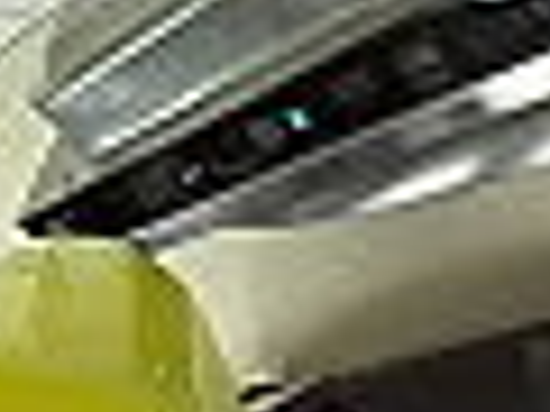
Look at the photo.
Input: Depth of the point at 316,132 from the viewer?
Output: Its depth is about 31.4 centimeters.
Input: Can you tell me which is farther away, the point at 261,288 or the point at 444,50?
Output: The point at 261,288 is further.
Input: Now find how far the point at 307,22 is from the point at 261,288.
Output: Looks like 83.5 centimeters.
Input: Q: distance between the point at 307,288 and the point at 132,196?
Output: Straight line: 72.0 centimeters.
Input: Does the point at 197,50 appear deeper in the image than the point at 132,196? Yes or no?
Output: No.
Input: which one closer to camera, the point at 307,288 or the point at 307,22?
Output: It looks like the point at 307,22 is nearer.
